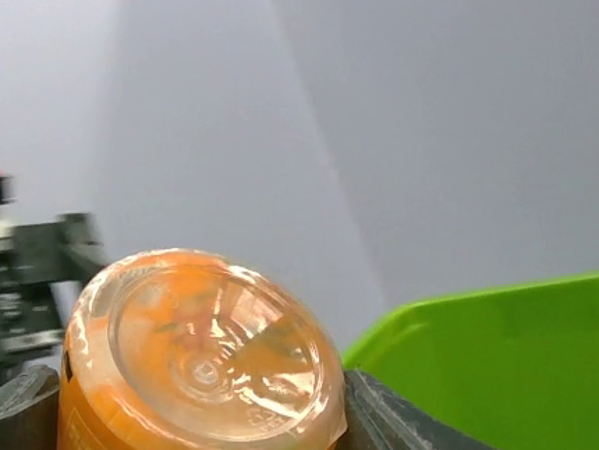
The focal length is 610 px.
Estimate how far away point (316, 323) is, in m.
0.134
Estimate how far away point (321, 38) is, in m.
0.990
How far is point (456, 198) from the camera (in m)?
0.901
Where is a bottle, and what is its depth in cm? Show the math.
Pixel: (205, 424)
Edges: (58, 427), (332, 446)
Size in pixels = √((332 - 58)² + (446 - 427)²) = 275 px
Real size ≈ 5.3 cm
Depth = focal length · real size / size in pixels = 610 · 5.3 / 275 = 11.8 cm
